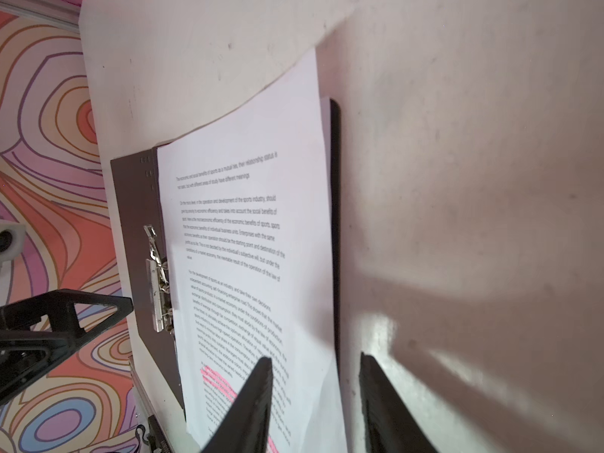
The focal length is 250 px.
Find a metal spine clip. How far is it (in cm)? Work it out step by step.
Pixel: (156, 263)
Edge pixels: (152, 226), (164, 329)
Span in pixels = sqrt((164 - 152)^2 + (329 - 226)^2) = 104 px
Actual span ≈ 11.2 cm
Depth = focal length * actual span / span in pixels = 250 * 11.2 / 104 = 26.9 cm
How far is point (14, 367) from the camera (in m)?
0.183
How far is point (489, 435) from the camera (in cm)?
8.0
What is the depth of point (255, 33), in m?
0.127
